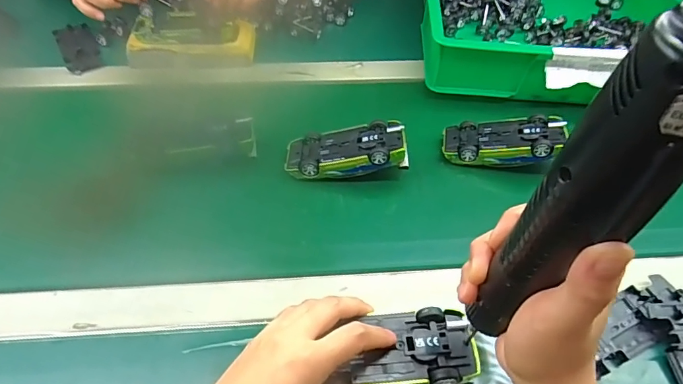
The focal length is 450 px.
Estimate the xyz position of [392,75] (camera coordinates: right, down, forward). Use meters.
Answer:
(0.070, -0.161, 0.616)

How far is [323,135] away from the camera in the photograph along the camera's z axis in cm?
50.0

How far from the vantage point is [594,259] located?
0.585 ft

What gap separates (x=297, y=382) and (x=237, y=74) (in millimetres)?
446

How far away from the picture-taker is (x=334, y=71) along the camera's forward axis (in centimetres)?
61.5

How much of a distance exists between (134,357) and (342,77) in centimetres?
42.4

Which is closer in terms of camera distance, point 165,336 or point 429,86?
point 165,336

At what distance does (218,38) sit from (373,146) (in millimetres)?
285

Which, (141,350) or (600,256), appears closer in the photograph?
(600,256)

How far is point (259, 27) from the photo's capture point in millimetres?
689

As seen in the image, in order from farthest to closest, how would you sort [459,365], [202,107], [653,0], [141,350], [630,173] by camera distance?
[653,0]
[202,107]
[141,350]
[459,365]
[630,173]

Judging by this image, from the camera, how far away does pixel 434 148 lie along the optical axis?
0.534 m

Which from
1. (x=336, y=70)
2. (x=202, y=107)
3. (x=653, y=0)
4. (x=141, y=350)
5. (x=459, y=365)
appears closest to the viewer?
(x=459, y=365)

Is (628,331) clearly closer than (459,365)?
No

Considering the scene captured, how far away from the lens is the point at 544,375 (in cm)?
22.3

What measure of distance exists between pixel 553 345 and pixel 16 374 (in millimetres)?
378

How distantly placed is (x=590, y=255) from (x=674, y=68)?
3.07 inches

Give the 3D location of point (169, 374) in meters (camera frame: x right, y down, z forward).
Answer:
(-0.134, 0.142, 0.348)

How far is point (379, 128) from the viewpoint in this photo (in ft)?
1.589

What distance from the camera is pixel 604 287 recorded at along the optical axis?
7.14 inches

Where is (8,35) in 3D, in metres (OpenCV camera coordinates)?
(-0.564, -0.266, 0.757)

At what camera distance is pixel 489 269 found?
25.0 cm

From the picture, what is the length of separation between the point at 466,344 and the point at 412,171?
0.231 m
